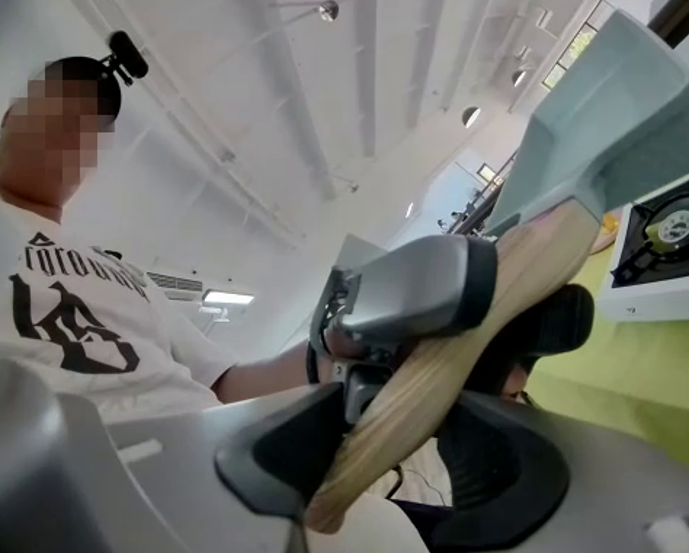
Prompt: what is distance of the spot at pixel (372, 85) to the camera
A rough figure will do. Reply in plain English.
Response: I'd estimate 3.2 m.

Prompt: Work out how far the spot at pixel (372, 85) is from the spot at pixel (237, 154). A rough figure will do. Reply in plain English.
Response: approx 2.7 m

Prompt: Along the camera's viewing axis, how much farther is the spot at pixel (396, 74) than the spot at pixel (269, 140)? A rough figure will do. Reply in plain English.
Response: It's 0.5 m deeper.

